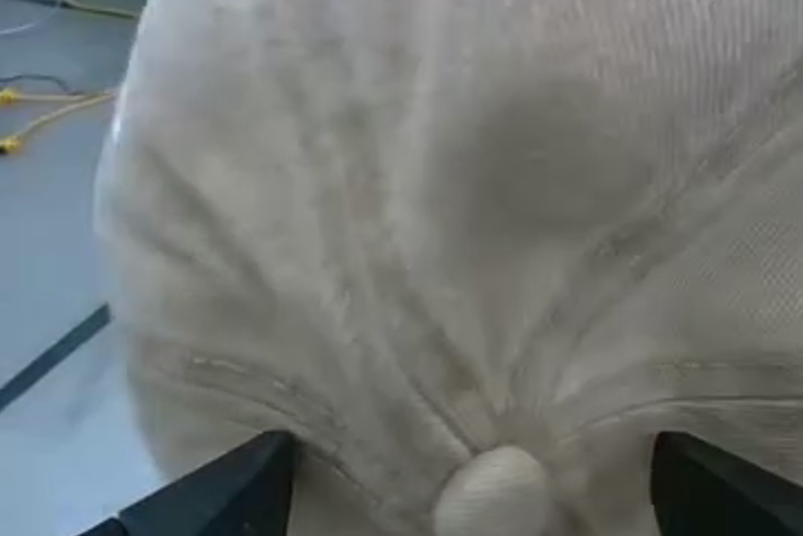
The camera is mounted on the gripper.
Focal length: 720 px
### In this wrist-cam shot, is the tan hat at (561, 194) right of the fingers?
yes

